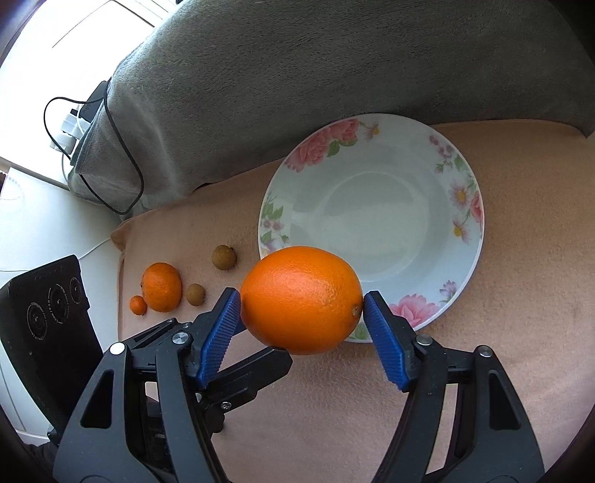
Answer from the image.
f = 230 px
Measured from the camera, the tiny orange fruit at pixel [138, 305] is 13 inches away.
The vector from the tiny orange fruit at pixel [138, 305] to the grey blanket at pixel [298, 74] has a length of 16 inches.
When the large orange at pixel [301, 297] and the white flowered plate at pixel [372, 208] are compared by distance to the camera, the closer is the large orange.
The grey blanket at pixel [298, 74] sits 5 inches from the camera.
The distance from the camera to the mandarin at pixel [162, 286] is 10 inches.
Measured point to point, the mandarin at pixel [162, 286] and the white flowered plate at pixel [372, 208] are 10 inches apart.
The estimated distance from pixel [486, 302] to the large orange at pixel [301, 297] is 5 inches.
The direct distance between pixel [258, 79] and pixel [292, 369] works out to 9 inches.
